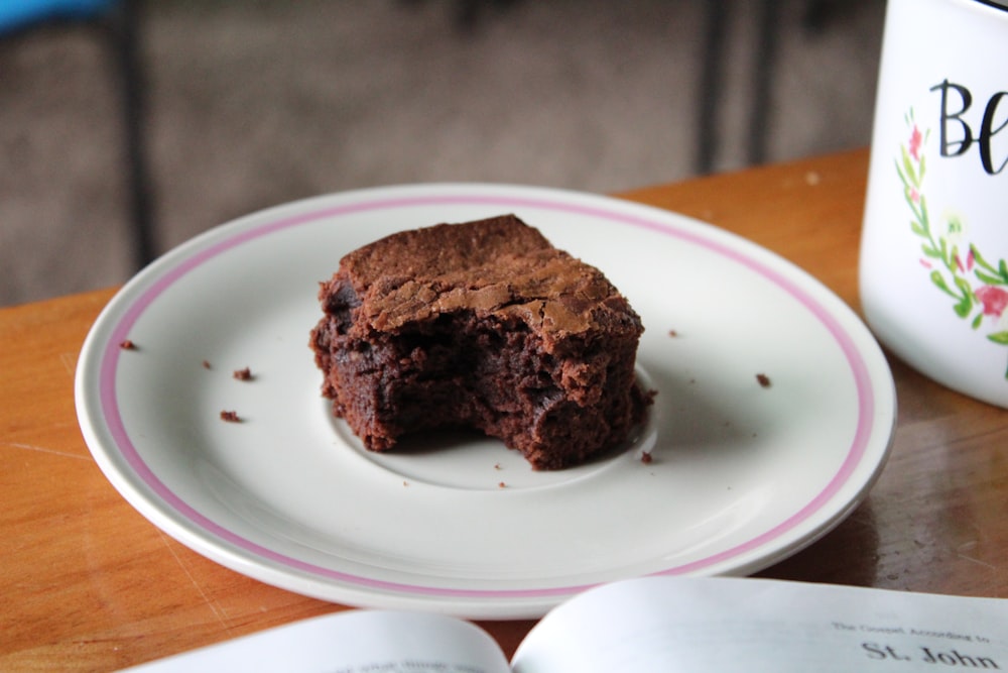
the white ceramic plate seen at 481,487 actual length (millimetres) ... 151
